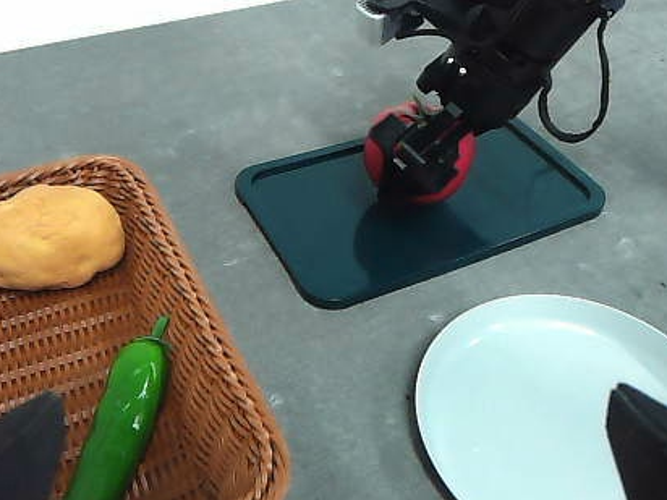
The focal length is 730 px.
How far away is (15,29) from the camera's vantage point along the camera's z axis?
2.363 feet

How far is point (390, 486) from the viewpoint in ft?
1.328

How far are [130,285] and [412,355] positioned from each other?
18.8 centimetres

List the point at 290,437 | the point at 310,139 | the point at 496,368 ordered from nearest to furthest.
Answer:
the point at 290,437 < the point at 496,368 < the point at 310,139

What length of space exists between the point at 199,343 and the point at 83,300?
0.122 meters

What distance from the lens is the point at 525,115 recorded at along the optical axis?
0.682 m

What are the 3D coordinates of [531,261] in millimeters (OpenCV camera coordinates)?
(146, 8, 539)

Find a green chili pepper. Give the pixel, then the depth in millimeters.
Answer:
[118, 434], 376 millimeters

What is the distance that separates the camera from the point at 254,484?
33.4 centimetres

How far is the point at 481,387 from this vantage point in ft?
1.474

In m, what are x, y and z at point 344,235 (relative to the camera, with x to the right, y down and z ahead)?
(0.008, -0.011, 0.543)

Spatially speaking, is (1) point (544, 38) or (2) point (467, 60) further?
(2) point (467, 60)

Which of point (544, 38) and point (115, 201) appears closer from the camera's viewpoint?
point (544, 38)

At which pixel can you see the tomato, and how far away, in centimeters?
[463,159], 54.0 centimeters

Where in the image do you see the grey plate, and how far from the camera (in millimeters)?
[554, 427], 432 millimeters

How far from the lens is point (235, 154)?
61.8cm

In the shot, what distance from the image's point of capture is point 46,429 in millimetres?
117

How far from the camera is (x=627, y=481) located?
4.51 inches

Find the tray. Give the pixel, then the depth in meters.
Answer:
(360, 240), 0.540 meters

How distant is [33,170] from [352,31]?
1.366 feet

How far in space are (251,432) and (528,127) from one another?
42.9 cm
